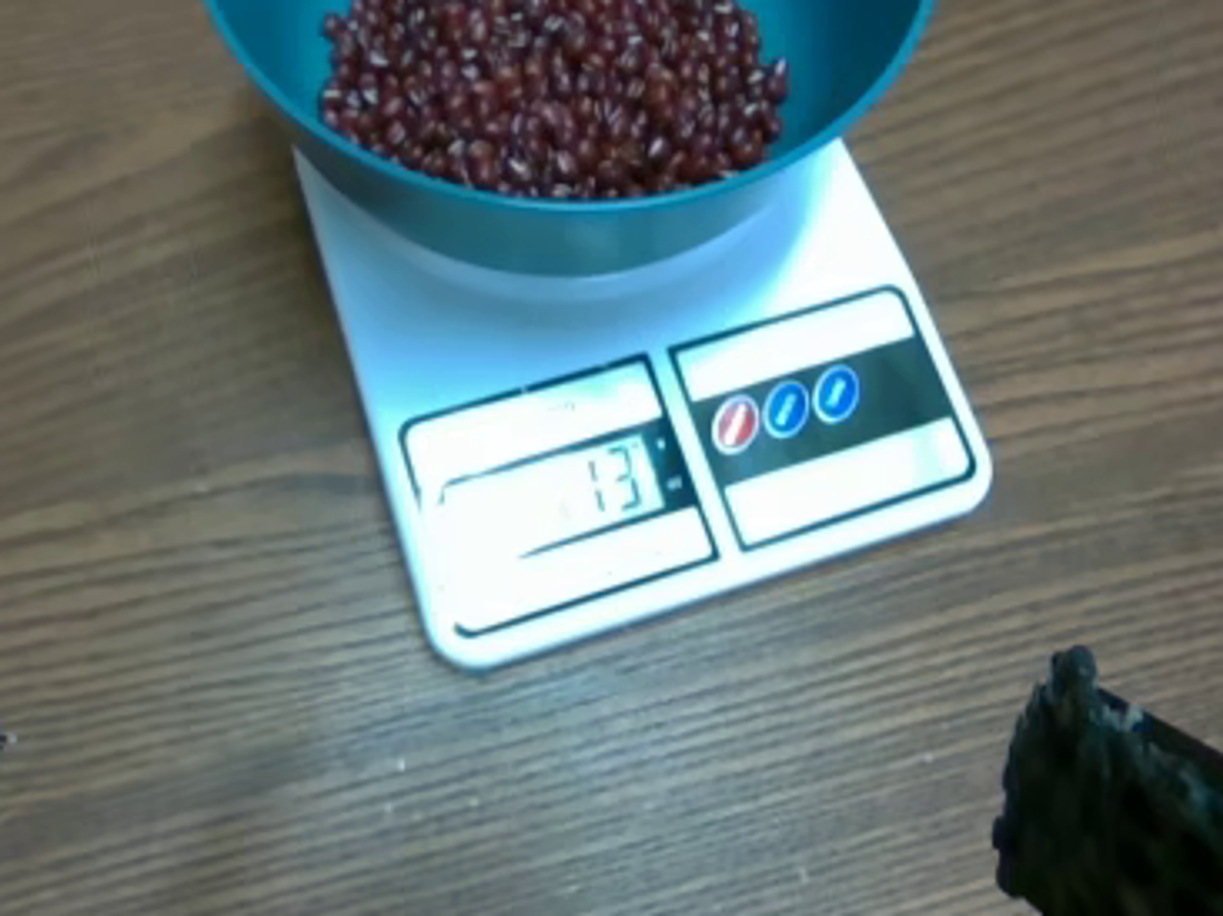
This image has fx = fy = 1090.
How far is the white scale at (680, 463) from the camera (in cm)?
29.3
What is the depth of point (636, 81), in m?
0.285
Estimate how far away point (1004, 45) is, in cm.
35.9
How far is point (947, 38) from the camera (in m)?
0.360
